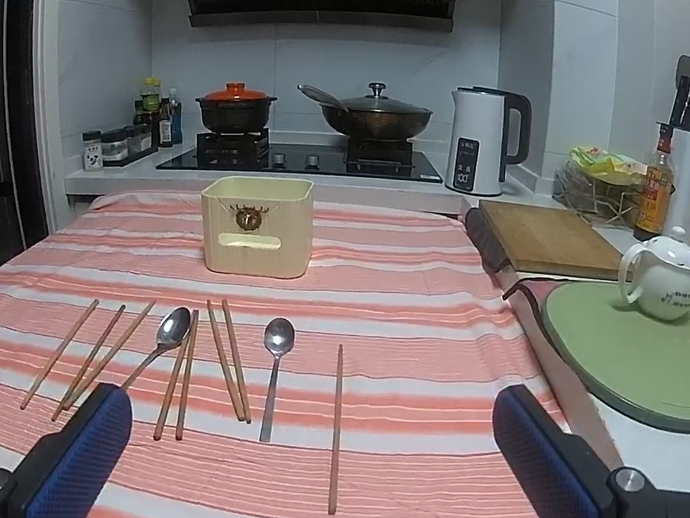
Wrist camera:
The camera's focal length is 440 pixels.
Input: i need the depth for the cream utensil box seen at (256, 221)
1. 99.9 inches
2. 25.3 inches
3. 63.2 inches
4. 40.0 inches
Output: 2
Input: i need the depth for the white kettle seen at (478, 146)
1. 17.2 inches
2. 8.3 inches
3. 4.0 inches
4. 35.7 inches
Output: 4
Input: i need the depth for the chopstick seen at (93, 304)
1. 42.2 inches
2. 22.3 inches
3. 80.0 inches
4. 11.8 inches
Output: 2
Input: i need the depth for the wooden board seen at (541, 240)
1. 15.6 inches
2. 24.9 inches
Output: 2
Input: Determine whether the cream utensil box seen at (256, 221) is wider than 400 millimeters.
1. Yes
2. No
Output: 2
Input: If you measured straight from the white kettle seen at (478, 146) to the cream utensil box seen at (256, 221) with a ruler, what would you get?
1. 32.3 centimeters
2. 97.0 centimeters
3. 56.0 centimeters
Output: 3
